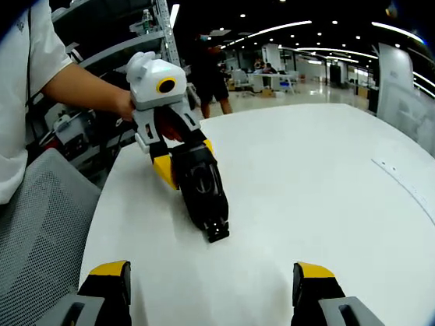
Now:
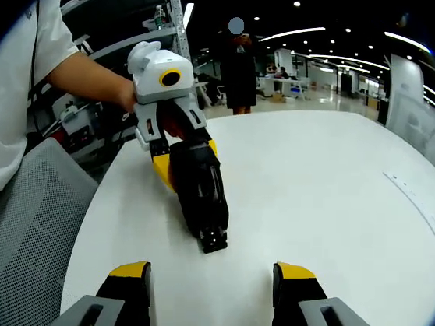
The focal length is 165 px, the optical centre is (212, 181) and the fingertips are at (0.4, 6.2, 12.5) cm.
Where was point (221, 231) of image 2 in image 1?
[223, 221]
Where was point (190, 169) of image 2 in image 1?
[191, 168]
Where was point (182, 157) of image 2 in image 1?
[182, 159]
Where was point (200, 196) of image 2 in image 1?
[202, 192]
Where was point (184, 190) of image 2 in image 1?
[186, 187]
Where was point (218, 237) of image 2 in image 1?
[221, 227]
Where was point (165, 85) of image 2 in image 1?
[162, 92]
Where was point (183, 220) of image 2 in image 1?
[187, 214]
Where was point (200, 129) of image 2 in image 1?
[196, 131]
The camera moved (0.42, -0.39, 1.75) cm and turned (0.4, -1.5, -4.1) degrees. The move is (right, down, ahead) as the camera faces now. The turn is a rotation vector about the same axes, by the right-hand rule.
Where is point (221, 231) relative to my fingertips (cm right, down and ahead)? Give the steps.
Match in image 1: (223, 221)
Lens distortion: small
Corrected for the turn = (223, 221) rotated by (-0.4, 1.5, 4.1) degrees = (224, 223)
Parallax in y = 223 - 231 = -8 px, too small to triangulate
Estimated depth ≈ 16.2 cm
Right of the camera ≈ 0.9 cm
Down from the camera ≈ 5.1 cm
Offset = (right, down, depth) - fingertips = (0.9, 5.1, 16.2) - (0.4, 6.2, 12.5) = (0.5, -1.1, 3.7) cm
Would the fingertips close on that exact spot? no
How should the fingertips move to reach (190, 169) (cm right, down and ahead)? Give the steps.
Match in image 1: (191, 168)
Lens distortion: small
Corrected for the turn = (191, 168) rotated by (-0.4, 1.5, 4.1) degrees = (196, 168)
Parallax in x = 196 - 190 = 6 px, too small to triangulate
Estimated depth ≈ 14.8 cm
Right of the camera = (x - centre x) * depth / focal length = (190 - 212) * 14.8 / 165 = -2.0 cm
Down from the camera = (y - centre y) * depth / focal length = (169 - 181) * 14.8 / 165 = -1.1 cm
Offset = (right, down, depth) - fingertips = (-2.0, -1.1, 14.8) - (0.4, 6.2, 12.5) = (-2.4, -7.3, 2.3) cm
Would the fingertips close on that exact spot? no
